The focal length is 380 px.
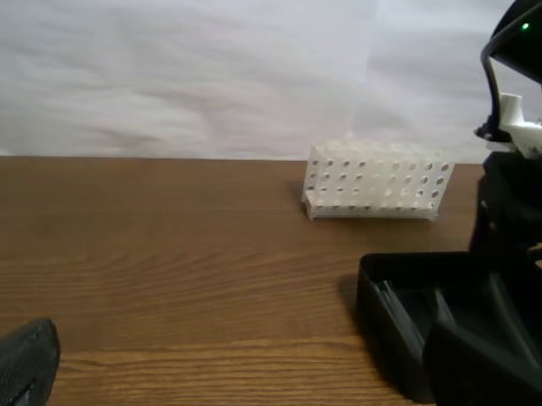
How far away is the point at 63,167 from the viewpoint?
540mm

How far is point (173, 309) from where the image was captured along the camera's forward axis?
0.328 meters

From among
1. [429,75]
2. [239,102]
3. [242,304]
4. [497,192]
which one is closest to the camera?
[497,192]

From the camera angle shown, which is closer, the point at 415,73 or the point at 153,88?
the point at 153,88

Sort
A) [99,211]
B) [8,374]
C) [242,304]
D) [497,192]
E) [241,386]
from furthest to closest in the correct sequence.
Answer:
1. [99,211]
2. [242,304]
3. [497,192]
4. [241,386]
5. [8,374]

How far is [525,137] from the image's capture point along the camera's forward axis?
0.321 meters

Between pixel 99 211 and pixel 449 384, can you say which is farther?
pixel 99 211

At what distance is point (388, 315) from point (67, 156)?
524mm

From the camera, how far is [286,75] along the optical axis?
58.6cm

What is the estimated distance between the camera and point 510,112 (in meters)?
0.339

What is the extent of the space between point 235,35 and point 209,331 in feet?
1.376

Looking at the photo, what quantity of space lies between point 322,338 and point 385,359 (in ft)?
0.168

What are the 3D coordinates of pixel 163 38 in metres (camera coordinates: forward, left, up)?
(0.522, 0.153, 0.234)

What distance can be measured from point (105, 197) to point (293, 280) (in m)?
0.275

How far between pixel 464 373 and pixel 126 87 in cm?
57.0

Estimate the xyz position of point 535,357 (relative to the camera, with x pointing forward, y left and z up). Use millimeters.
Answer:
(334, -223, -132)

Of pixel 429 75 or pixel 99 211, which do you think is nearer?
pixel 99 211

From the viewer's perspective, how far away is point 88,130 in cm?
56.5

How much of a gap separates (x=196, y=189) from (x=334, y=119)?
267 mm

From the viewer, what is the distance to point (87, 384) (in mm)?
255

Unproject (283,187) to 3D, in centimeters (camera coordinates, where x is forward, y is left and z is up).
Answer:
(56.5, -1.7, 2.2)

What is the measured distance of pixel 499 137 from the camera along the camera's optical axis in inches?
13.63

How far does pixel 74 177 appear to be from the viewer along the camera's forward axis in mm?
519
